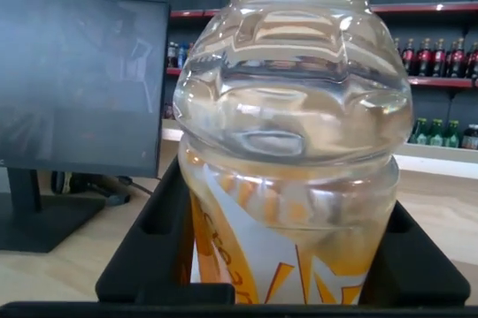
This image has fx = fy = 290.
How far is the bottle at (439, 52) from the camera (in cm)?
154.4
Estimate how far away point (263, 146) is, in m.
0.076
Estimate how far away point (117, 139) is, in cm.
45.7
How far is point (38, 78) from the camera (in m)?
0.448
